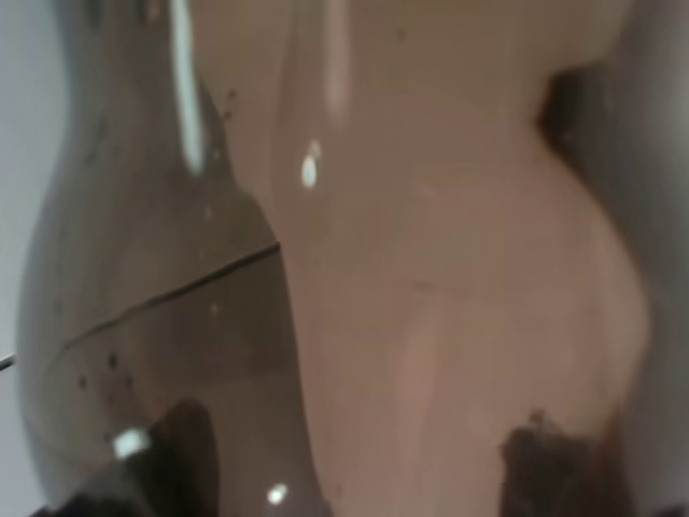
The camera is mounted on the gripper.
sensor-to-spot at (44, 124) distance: 449 mm
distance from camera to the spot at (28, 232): 439 mm
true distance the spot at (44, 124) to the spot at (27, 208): 58 mm
